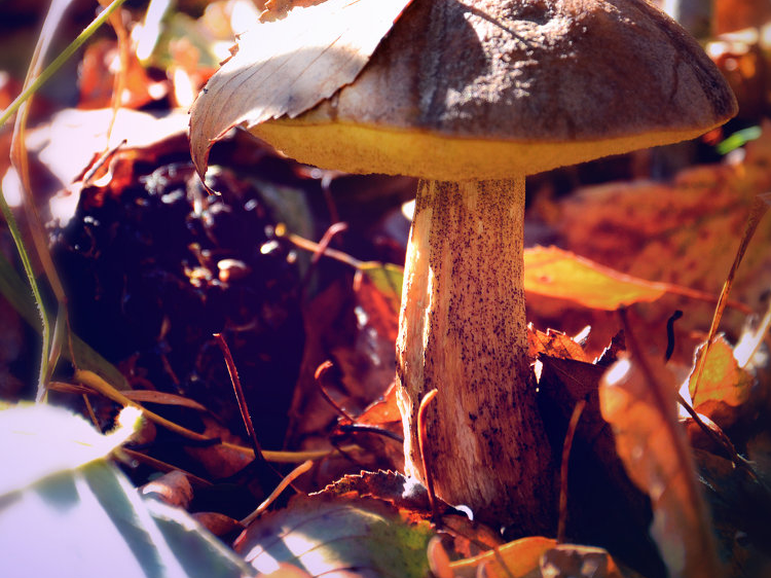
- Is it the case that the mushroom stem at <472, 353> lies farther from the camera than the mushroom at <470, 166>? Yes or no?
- yes
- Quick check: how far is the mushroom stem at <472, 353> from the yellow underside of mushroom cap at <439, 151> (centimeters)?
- about 4.3 cm
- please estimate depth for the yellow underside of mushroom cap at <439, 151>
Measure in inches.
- about 5.0 in
